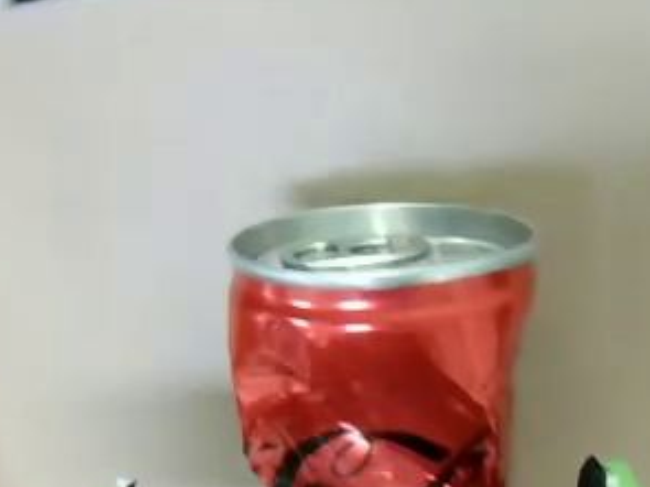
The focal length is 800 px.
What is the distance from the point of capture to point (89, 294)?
185 millimetres

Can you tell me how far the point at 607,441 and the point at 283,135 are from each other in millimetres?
94

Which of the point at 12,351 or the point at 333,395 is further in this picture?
the point at 12,351

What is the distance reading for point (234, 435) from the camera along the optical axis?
0.18 meters

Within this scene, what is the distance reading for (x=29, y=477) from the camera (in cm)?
19.9

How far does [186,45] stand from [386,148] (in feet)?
0.16

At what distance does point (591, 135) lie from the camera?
0.15 m

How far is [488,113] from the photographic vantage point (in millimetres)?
156

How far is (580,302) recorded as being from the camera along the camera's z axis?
158 millimetres

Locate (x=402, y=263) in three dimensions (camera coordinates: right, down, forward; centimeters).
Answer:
(1.2, 0.3, 12.2)

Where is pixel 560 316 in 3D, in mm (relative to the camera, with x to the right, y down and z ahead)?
(48, 14, 159)

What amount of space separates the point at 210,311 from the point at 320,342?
62mm

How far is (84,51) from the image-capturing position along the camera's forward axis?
0.17m

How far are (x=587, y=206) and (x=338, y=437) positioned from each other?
70 mm

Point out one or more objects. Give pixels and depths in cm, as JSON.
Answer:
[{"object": "red can", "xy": [384, 452], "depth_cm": 12.3}]

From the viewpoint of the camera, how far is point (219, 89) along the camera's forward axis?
0.17 m

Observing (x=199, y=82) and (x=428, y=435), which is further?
(x=199, y=82)
